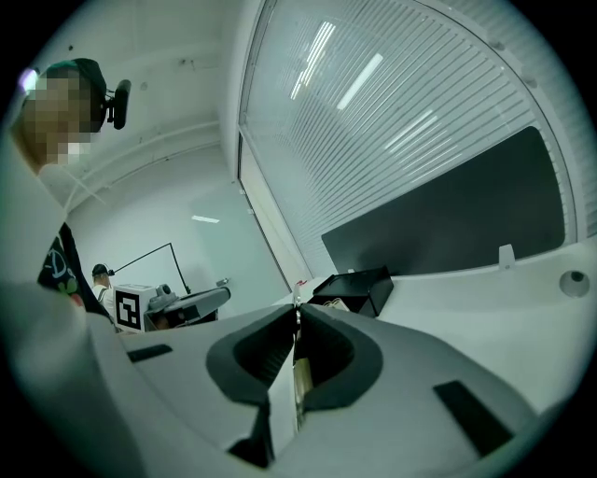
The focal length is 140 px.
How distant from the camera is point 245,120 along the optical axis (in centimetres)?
105.7

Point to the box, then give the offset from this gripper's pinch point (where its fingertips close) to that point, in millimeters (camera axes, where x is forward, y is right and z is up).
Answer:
[359,287], offset (271, 187, -95)

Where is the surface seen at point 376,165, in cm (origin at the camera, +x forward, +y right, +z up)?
(37.1, 24.1, 21.6)

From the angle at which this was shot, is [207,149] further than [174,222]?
Yes

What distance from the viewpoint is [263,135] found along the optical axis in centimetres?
88.8

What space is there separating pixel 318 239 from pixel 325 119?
0.585 metres

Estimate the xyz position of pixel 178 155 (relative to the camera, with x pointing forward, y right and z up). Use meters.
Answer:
(1.820, -2.086, 1.419)

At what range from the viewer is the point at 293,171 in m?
0.753

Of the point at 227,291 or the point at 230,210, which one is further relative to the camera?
the point at 230,210

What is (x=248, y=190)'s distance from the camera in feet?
6.331

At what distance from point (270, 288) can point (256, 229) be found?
2.766 feet

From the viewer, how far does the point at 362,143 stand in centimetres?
37.6

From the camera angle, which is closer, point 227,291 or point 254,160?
point 227,291

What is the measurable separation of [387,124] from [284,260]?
1.838m

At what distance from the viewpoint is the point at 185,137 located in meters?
1.705

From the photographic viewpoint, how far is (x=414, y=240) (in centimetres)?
32.4

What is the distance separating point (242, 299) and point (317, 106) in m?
2.073

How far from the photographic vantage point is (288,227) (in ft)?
3.507
